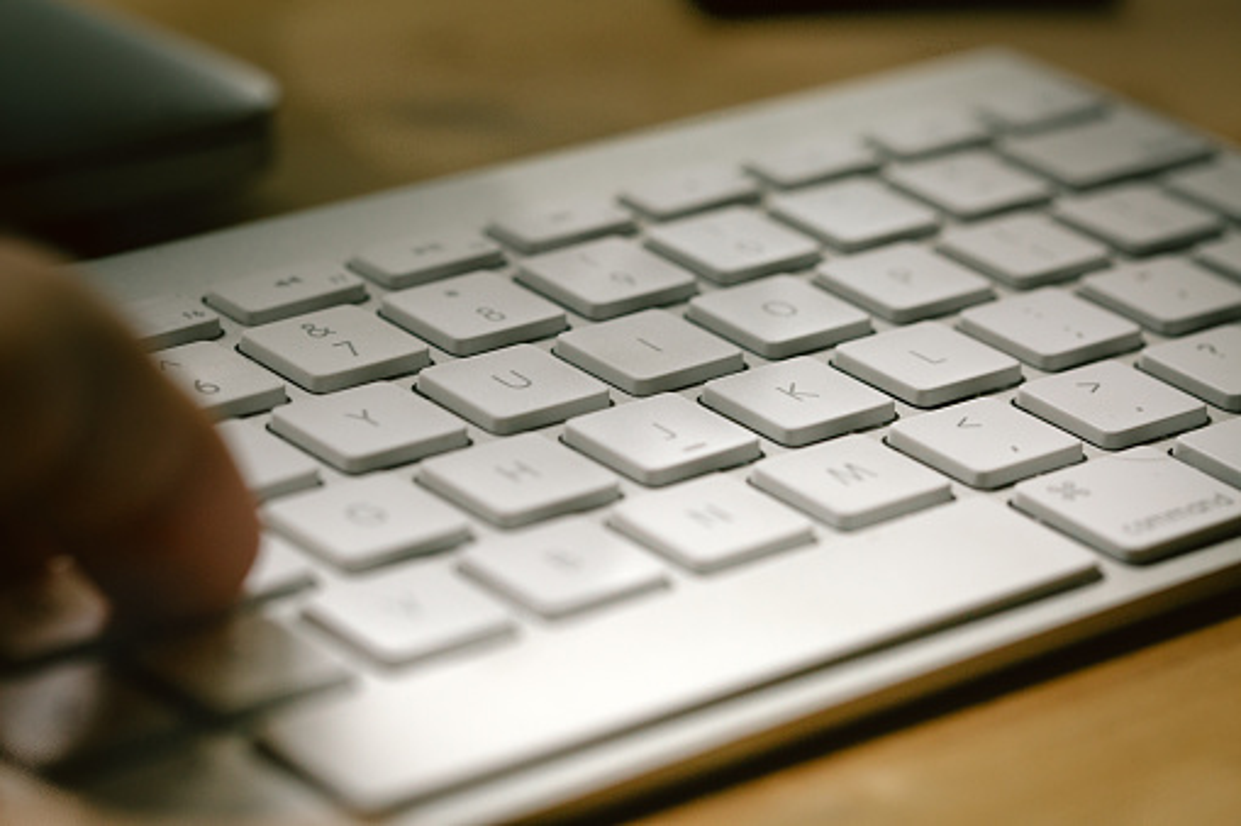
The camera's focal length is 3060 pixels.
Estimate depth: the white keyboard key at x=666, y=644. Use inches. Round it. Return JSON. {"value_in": 12}
